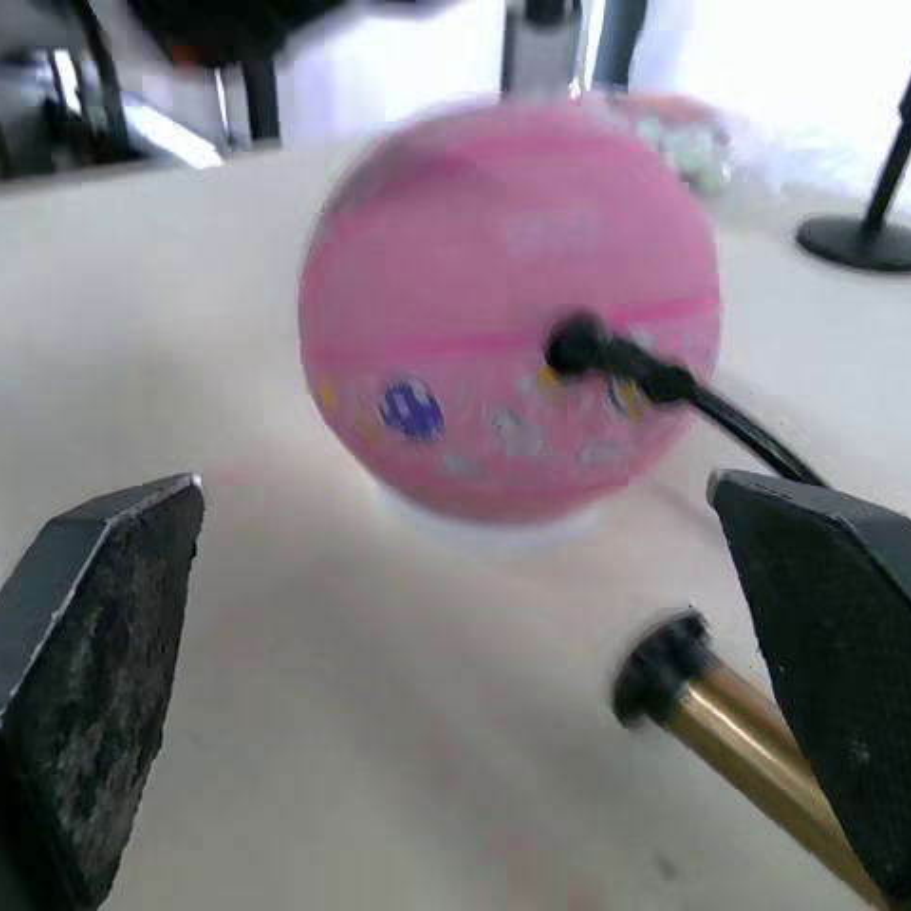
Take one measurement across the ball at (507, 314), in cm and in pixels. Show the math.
True size ≈ 15.8 cm
Opposite edges: (301, 327), (718, 301)
Size in the image = √((718 − 301)² + (327 − 301)²) = 418 px
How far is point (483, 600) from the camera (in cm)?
29.8
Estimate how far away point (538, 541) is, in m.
0.324
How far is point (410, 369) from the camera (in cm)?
25.6
